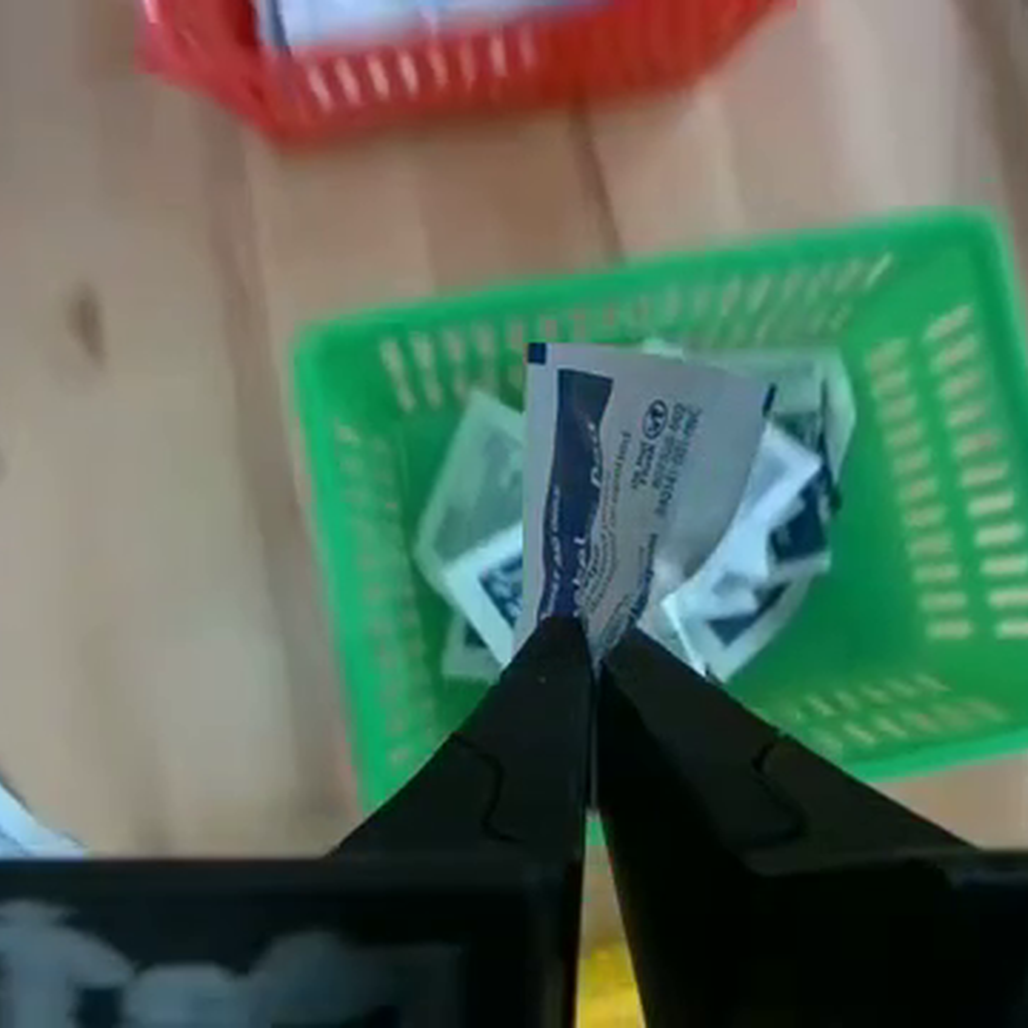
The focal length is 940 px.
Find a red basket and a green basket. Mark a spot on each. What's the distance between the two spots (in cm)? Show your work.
Red basket: at (558, 58), depth: about 22.1 cm
Green basket: at (938, 669), depth: about 22.7 cm
Difference across the image: about 17.3 cm
Depth difference = 22.7 - 22.1 = 0.6 cm
Total distance = sqrt(difference across the image^2 + depth difference^2) = sqrt(17.3^2 + 0.6^2) = 17.3 cm
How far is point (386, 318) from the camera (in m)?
0.19
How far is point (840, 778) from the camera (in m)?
0.07
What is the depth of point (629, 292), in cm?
19.6
